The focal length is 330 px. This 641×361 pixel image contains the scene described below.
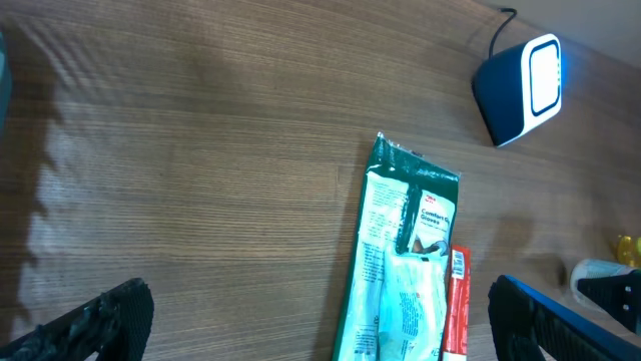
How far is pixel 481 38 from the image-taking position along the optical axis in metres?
0.485

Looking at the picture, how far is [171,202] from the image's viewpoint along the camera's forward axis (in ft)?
0.922

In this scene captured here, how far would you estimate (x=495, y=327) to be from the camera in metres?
0.088

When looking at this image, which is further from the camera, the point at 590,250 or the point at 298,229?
the point at 590,250

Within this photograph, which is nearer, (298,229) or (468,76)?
(298,229)

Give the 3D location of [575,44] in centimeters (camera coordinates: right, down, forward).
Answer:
(46.6, -25.2, 59.2)

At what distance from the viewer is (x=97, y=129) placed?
0.266 m

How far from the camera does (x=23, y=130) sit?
0.246 metres

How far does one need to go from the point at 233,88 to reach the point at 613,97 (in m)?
0.718

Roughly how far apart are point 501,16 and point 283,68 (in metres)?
0.394

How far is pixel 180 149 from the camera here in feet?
0.952

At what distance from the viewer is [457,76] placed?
45.0 centimetres

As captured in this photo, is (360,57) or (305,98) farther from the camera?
(360,57)

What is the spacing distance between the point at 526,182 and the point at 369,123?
277 mm

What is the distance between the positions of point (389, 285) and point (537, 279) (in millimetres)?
278

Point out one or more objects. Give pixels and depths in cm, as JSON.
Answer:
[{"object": "green packet", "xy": [407, 262], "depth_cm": 32.1}]

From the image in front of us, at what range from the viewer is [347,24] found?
387 mm

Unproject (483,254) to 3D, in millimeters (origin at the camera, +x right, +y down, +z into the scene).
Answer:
(210, 95, 422)
